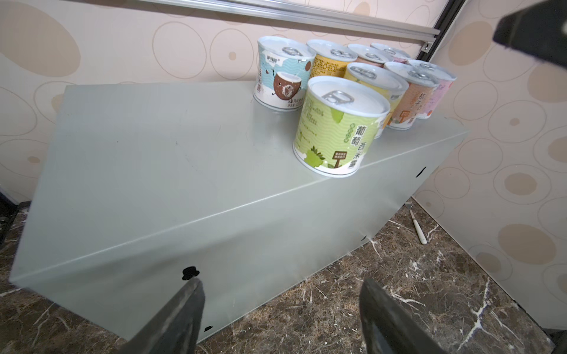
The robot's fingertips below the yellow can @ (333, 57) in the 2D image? yes
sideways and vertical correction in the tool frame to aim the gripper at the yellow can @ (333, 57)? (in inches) right by 2.9, up by 4.0
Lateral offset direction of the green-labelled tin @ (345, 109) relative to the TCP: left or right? right
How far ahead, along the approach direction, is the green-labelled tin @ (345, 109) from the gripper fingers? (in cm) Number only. 9.7
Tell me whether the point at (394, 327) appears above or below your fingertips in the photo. below
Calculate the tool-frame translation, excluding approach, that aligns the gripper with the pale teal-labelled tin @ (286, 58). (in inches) right by 0.4, up by 3.9
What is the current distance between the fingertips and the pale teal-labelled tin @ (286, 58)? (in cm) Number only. 21.9
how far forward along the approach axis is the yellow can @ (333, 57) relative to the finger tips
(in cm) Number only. 23.6
